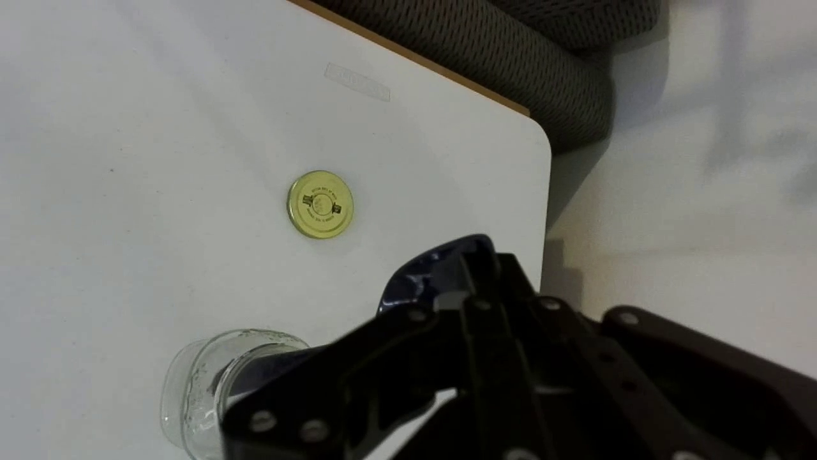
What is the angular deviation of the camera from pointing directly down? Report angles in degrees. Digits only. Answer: 33
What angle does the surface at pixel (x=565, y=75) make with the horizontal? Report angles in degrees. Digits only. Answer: 3
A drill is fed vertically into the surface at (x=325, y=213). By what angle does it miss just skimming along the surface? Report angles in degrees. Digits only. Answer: 89
